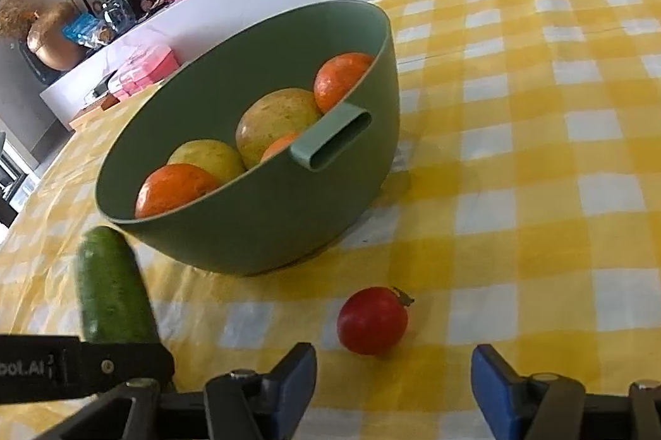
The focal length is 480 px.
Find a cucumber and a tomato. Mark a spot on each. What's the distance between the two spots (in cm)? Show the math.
Cucumber: at (109, 287), depth: about 18.7 cm
Tomato: at (372, 320), depth: about 19.2 cm
Difference in the image plane: about 12.2 cm
Depth difference = 19.2 - 18.7 = 0.5 cm
Distance = sqrt(difference in the image plane^2 + depth difference^2) = sqrt(12.2^2 + 0.5^2) = 12.2 cm
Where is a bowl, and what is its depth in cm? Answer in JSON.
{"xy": [276, 221], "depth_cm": 20.6}
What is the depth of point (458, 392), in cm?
17.9
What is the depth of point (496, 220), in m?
0.226
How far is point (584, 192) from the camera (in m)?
0.217
